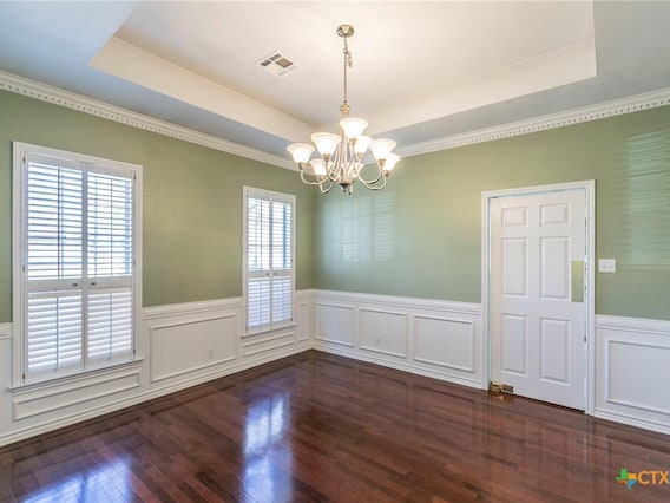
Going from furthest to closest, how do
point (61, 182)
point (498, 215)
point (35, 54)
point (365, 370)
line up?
1. point (365, 370)
2. point (498, 215)
3. point (61, 182)
4. point (35, 54)

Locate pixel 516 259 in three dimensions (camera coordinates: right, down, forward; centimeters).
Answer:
(189, 8, 363)

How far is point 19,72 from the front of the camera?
2.69 m

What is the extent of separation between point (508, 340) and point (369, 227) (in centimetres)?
214

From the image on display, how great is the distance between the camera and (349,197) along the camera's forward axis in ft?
16.2

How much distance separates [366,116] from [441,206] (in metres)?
1.35

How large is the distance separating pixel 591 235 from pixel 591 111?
3.70 feet

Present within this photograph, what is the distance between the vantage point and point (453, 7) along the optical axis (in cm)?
233

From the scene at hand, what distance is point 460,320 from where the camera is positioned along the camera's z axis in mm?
3955

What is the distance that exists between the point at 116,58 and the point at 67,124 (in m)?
0.78

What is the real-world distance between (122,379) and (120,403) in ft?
0.71

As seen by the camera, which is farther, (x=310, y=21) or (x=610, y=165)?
(x=610, y=165)

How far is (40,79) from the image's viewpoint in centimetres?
280

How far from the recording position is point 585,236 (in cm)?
322

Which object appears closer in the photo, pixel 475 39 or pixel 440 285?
pixel 475 39

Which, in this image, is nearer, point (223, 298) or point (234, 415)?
point (234, 415)

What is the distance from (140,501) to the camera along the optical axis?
213cm

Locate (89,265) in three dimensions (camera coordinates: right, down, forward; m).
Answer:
(-2.15, 0.12, 3.10)

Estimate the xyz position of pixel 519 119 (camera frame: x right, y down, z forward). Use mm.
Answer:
(1855, -1319, 3490)

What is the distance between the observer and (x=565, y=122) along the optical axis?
10.9ft

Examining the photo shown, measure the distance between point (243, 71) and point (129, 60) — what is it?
0.89 m

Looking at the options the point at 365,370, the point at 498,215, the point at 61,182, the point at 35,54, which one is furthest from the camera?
the point at 365,370

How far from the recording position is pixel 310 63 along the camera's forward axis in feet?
9.84
